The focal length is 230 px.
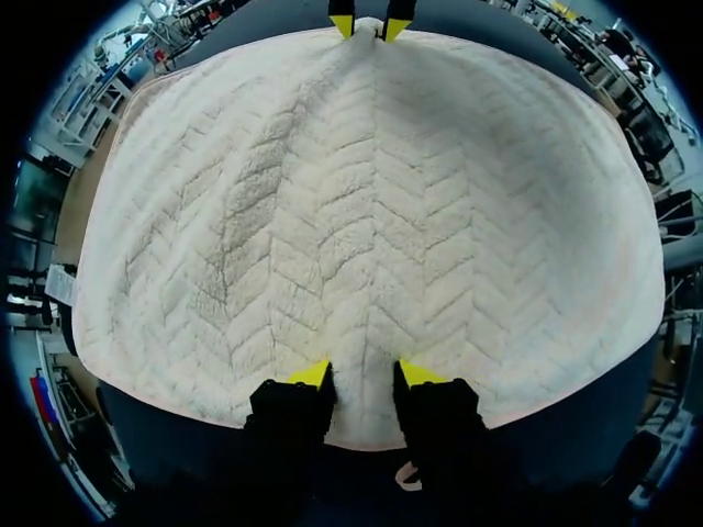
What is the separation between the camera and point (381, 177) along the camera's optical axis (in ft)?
0.366

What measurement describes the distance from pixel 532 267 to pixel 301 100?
0.557 ft

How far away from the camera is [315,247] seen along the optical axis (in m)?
0.109

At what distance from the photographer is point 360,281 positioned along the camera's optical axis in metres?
0.108

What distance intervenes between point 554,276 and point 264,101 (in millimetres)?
214

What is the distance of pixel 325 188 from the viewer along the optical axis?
11.0 cm

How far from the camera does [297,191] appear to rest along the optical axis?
0.110 meters

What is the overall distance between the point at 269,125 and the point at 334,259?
8.8 centimetres

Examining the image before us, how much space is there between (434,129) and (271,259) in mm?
118

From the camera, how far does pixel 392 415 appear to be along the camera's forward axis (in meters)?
0.103

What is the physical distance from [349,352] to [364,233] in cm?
5.7

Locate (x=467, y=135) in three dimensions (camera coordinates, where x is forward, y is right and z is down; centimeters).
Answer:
(11.5, 6.6, -8.4)

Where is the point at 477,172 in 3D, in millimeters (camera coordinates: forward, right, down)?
(112, 67, -56)

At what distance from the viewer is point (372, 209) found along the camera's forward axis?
0.362ft

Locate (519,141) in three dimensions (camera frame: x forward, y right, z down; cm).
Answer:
(11.7, 11.2, -9.2)

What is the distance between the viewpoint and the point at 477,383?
103mm

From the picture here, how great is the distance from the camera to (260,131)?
10.8 centimetres

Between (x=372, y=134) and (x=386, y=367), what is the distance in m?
0.123
